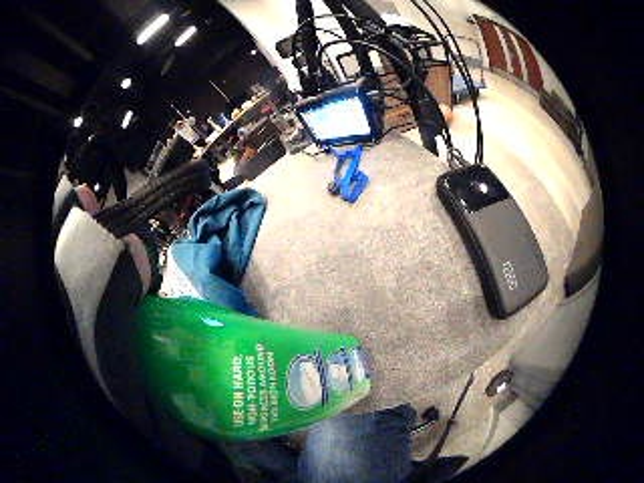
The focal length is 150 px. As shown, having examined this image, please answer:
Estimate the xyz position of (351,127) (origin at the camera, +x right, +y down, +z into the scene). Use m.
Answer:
(0.040, -0.173, 0.217)

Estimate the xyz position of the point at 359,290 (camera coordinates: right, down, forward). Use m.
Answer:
(0.032, 0.057, 0.142)

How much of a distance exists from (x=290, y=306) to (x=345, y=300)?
6.7cm

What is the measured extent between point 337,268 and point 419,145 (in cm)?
22.0

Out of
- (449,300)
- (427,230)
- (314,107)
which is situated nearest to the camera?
(449,300)

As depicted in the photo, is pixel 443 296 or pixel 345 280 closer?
pixel 443 296

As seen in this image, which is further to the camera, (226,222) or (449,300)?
(226,222)

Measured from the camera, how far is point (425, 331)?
0.321 ft

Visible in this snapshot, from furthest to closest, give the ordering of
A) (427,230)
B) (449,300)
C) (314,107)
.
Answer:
(314,107) > (427,230) > (449,300)

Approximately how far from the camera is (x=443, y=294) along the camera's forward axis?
10.4 centimetres

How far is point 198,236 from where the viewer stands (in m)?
0.219

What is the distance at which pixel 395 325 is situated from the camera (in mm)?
112

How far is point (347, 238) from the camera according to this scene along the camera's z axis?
17.5 centimetres

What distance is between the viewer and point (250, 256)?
23.9 centimetres

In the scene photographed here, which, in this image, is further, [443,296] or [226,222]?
[226,222]

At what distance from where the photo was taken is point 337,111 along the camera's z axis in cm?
19.5

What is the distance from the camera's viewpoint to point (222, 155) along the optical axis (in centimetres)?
223.0

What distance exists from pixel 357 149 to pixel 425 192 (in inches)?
5.18

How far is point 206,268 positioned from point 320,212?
0.178 metres

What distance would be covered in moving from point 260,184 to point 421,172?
344 millimetres

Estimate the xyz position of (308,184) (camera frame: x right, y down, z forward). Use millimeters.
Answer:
(-31, -85, 258)

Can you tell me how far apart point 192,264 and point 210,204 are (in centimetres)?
11.9

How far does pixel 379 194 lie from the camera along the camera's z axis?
18.3 cm
